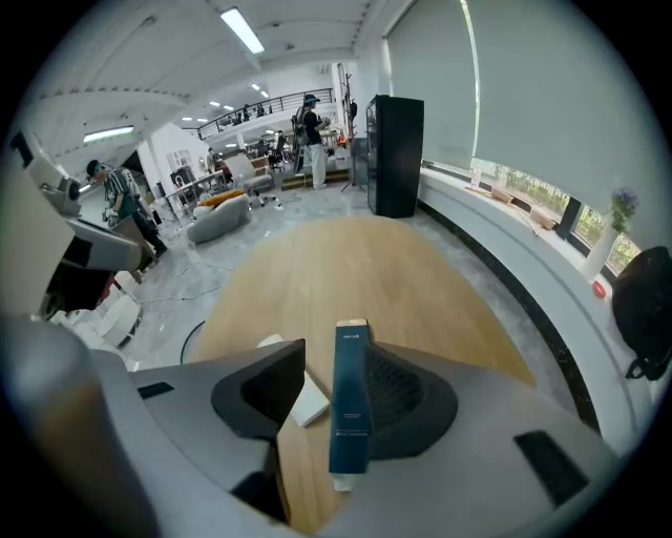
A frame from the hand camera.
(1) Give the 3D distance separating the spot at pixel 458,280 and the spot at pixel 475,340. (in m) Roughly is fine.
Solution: Roughly 0.12m in a straight line.
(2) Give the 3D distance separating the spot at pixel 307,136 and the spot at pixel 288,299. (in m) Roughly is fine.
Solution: Roughly 2.89m in a straight line.
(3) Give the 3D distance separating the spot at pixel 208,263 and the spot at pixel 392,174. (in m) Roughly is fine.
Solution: Roughly 1.82m in a straight line.
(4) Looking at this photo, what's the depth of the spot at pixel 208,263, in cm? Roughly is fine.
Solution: It's roughly 124cm from the lens.
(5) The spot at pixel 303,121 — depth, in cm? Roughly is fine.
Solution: Depth: 197cm.
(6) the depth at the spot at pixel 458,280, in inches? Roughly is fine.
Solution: Maybe 10in.
